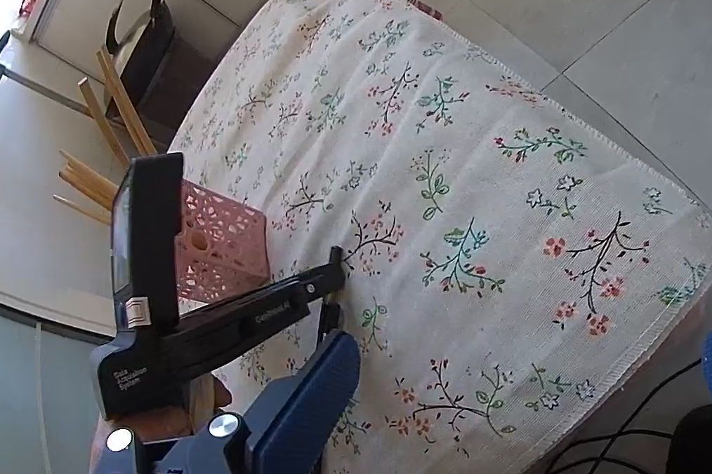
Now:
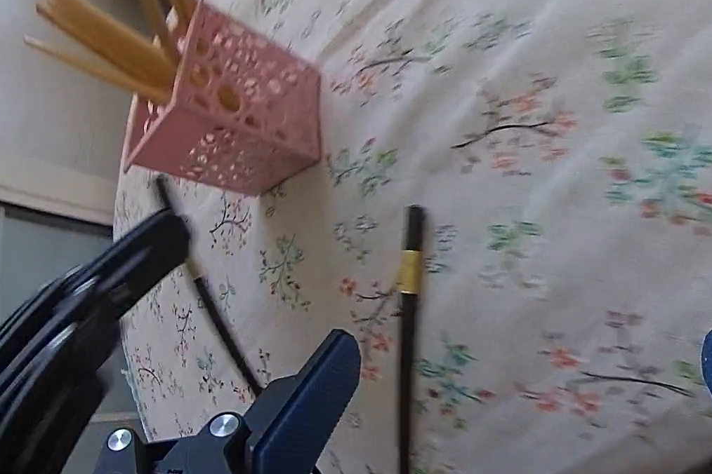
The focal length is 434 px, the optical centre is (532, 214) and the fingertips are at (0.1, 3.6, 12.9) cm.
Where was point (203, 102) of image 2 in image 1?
[182, 245]
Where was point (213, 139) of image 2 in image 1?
[193, 269]
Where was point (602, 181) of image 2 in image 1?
[420, 270]
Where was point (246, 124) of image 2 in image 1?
[213, 257]
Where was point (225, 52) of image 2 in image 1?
[194, 210]
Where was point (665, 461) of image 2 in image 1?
[483, 469]
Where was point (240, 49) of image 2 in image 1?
[205, 206]
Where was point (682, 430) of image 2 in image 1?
[487, 443]
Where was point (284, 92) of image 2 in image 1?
[240, 233]
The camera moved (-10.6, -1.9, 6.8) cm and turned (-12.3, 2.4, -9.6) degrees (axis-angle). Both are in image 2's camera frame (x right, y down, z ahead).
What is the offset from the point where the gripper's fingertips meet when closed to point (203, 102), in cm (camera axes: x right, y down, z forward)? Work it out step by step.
In image 1: (182, 245)
Lens distortion: too large to triangulate
Estimated depth: about 15.0 cm
Right of the camera: about -14.9 cm
Down from the camera: about -5.1 cm
From the fingertips = (right, down, depth) - fingertips = (-14.9, -5.1, 15.0) - (0.1, 3.6, 12.9) = (-15.0, -8.7, 2.1) cm
Would the fingertips close on that exact spot? no
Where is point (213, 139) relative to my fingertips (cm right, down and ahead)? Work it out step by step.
In image 1: (193, 269)
Lens distortion: too large to triangulate
Estimated depth: about 17.0 cm
Right of the camera: about -15.9 cm
Down from the camera: about -3.7 cm
From the fingertips = (right, down, depth) - fingertips = (-15.9, -3.7, 17.0) - (0.1, 3.6, 12.9) = (-16.0, -7.3, 4.1) cm
Would the fingertips close on that exact spot? no
